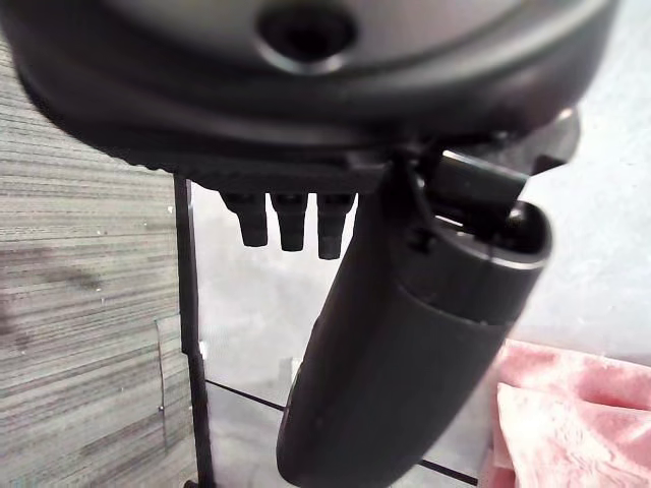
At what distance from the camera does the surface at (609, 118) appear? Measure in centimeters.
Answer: ~31.8 centimeters
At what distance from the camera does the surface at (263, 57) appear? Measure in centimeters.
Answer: ~4.4 centimeters
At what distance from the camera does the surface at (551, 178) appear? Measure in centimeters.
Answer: ~35.0 centimeters
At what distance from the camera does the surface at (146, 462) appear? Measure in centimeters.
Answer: ~69.5 centimeters
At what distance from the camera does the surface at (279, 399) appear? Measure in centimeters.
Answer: ~63.7 centimeters
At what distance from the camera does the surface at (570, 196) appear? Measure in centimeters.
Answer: ~34.4 centimeters
